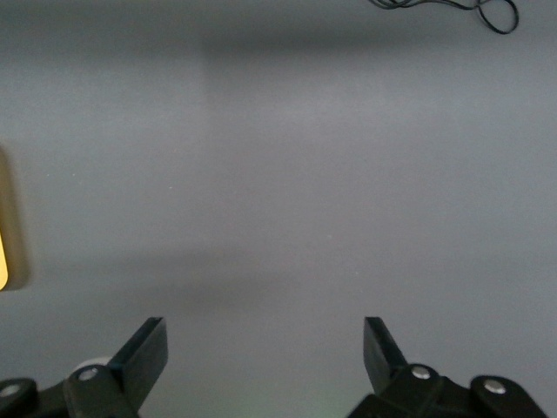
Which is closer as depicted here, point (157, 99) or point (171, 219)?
point (157, 99)

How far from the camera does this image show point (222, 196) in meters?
0.595

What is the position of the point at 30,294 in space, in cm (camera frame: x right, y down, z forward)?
(-46.3, 15.6, 61.8)

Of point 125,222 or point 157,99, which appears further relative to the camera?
point 125,222

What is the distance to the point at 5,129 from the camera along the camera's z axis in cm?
56.2

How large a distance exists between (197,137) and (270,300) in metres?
0.326

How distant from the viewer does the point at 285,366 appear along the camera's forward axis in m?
0.662

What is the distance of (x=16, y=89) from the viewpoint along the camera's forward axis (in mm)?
551

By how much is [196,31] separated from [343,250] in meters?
0.450

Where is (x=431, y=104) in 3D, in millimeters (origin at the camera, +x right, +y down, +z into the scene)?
(260, -182, 578)

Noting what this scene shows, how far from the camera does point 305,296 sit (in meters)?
0.636

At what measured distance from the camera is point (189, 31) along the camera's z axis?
545 millimetres

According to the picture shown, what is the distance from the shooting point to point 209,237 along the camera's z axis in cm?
60.8

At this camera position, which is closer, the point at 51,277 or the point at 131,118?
the point at 131,118

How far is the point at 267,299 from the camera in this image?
0.634 meters

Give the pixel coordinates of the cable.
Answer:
(466, 8)

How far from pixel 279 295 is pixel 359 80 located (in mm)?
408

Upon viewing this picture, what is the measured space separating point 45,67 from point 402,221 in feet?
2.175

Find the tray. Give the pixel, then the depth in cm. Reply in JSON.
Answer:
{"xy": [2, 272], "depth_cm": 57.7}
